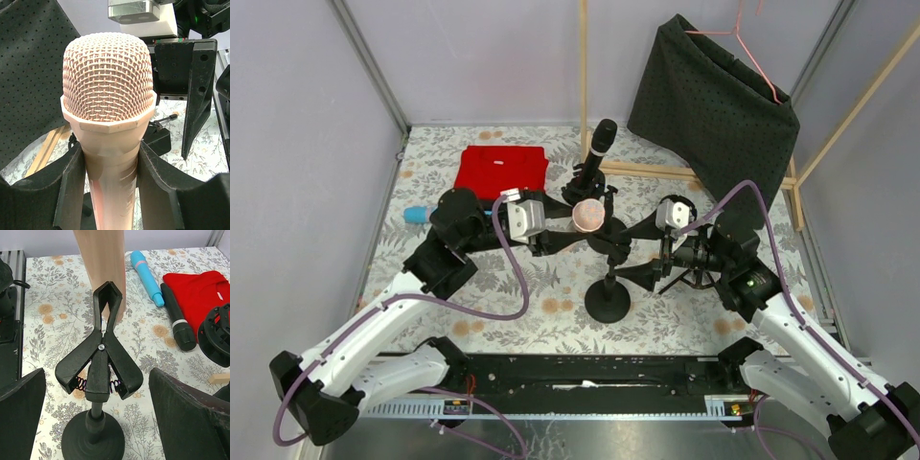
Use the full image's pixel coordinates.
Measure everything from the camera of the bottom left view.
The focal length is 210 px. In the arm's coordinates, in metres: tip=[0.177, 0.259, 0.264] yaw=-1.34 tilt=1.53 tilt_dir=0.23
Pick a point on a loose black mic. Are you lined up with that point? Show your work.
Loose black mic: at (179, 323)
Going straight down, the gripper lands at: (97, 372)
Offset right in the picture ≈ 0.195 m
Offset up in the picture ≈ 0.265 m
Picture right, in the arm's axes = (cos(yaw), sin(yaw)) = (cos(-1.34), sin(-1.34)) = (0.229, -0.973)
Picture up, in the arm's axes = (-sin(yaw), cos(yaw)) = (0.973, 0.229)
Move = offset right · picture right + offset up · picture up = 0.195 · (0.229, -0.973) + 0.265 · (0.973, 0.229) = (0.302, -0.129) m
New position = tip + move = (0.177, 0.259) + (0.302, -0.129) = (0.479, 0.130) m
Distance to move = √(0.302² + (-0.129)²) = 0.328 m
Lined up (within 0.02 m)? 0.328 ≥ 0.02, so no
